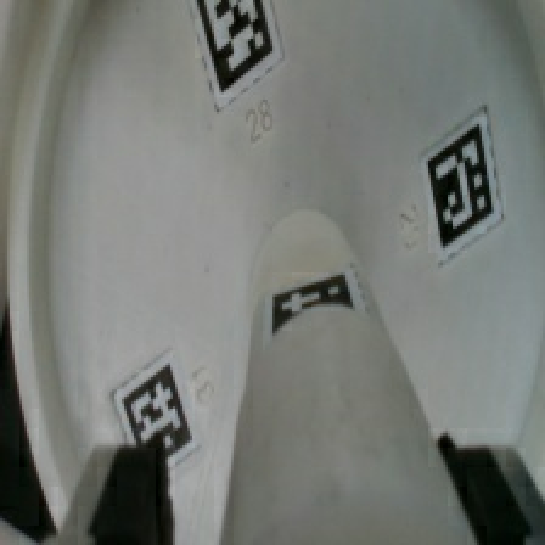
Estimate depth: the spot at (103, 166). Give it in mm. Roughly 136 mm
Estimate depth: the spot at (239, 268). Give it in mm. Roughly 143 mm
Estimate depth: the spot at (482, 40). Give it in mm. Roughly 134 mm
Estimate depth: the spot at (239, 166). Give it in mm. Roughly 138 mm
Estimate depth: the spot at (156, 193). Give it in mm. Roughly 138 mm
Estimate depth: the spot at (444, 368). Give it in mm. Roughly 152 mm
